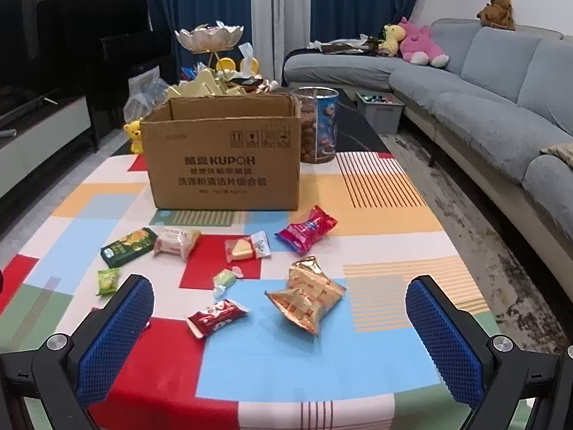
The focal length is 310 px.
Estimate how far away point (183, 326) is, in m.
0.290
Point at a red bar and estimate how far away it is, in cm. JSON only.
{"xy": [217, 317], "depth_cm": 28.3}
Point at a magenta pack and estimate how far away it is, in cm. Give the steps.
Position in the image: (307, 229)
Endpoints: (289, 245), (325, 212)
Size in pixels = √((325 − 289)² + (245 − 212)²) = 49 px
Real size ≈ 6.5 cm
Distance from the camera = focal length × real size / size in pixels = 310 × 6.5 / 49 = 41.1 cm
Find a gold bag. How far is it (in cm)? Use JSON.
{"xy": [307, 298], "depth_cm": 28.0}
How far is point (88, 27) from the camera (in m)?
1.677
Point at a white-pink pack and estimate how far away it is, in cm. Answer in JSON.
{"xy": [176, 242], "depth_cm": 37.5}
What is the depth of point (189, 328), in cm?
28.8
